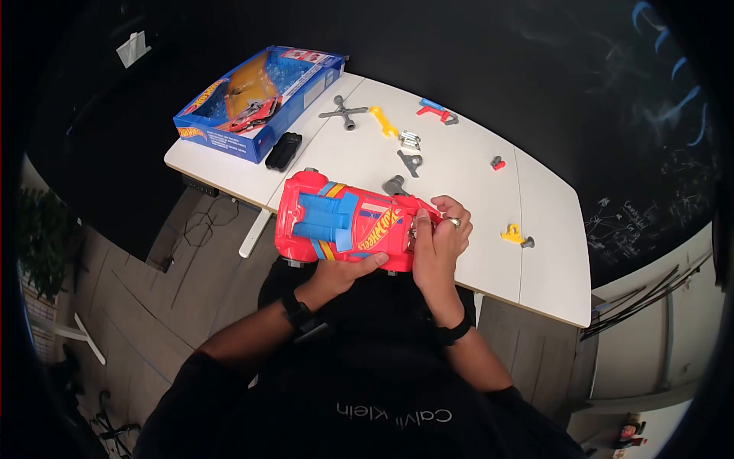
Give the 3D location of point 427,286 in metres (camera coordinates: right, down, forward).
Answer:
(0.072, 0.069, 0.298)

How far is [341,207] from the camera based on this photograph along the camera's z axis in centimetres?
28.7

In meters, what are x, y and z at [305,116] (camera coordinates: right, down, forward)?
(-0.182, -0.316, 0.561)

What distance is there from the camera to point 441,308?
299 mm

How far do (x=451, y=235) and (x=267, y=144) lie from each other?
437 mm

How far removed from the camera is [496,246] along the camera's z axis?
52.0 cm

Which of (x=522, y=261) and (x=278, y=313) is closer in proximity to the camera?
(x=278, y=313)

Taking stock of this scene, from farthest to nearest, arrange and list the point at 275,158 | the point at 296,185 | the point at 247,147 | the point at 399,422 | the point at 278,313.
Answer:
the point at 275,158, the point at 247,147, the point at 278,313, the point at 296,185, the point at 399,422

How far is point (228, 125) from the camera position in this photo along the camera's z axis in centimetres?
40.1

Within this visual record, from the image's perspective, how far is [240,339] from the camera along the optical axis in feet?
0.90

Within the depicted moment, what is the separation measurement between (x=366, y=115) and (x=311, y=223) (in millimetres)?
457

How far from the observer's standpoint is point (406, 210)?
0.32m

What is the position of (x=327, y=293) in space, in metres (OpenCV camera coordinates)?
(-0.065, 0.086, 0.325)

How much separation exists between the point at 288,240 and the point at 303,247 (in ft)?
0.07

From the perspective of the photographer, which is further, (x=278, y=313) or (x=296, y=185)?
(x=278, y=313)

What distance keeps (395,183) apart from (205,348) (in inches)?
18.36

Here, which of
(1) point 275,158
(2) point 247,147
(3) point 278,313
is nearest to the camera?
(3) point 278,313

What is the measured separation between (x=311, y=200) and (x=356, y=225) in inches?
2.58

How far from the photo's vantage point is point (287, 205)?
26.0 centimetres

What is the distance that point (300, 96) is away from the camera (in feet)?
1.65

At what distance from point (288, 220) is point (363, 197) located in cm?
9.4

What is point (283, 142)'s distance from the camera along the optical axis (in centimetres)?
49.1

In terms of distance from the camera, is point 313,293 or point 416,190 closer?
point 313,293
